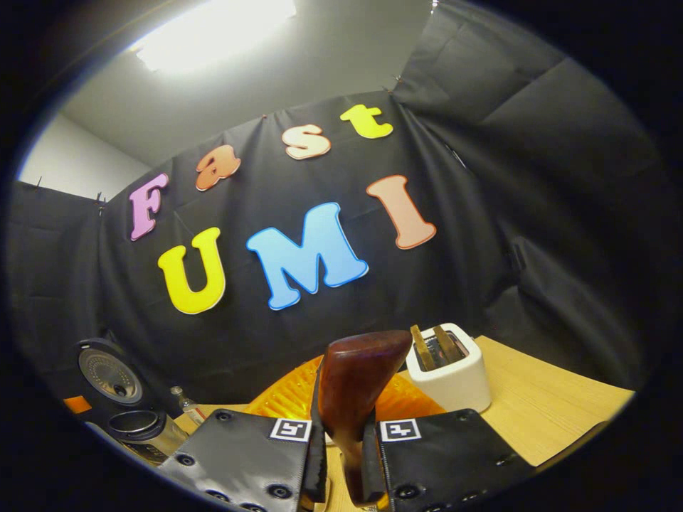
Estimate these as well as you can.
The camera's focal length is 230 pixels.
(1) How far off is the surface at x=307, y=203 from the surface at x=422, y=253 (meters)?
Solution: 0.455 m
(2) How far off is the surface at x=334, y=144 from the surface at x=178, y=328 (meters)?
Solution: 1.050 m
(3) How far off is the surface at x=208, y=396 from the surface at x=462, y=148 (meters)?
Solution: 1.503 m
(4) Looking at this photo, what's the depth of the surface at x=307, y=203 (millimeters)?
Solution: It's about 791 mm away.
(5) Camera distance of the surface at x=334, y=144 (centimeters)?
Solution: Estimated at 85.9 cm.
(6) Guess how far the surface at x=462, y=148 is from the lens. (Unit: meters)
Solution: Maybe 0.702 m.
